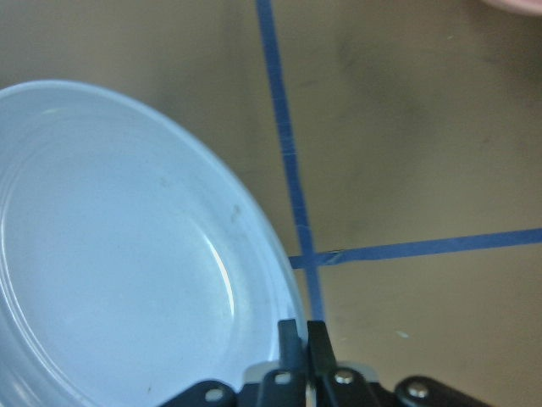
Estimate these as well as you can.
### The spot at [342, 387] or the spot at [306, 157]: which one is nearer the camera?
the spot at [342, 387]

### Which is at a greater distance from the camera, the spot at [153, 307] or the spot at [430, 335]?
the spot at [430, 335]

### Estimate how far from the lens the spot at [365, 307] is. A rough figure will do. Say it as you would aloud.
twenty-eight centimetres

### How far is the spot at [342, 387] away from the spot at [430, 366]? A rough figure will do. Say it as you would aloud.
twenty-one centimetres

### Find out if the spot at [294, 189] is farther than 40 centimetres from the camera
no

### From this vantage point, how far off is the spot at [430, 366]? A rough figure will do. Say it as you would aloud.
twenty-eight centimetres

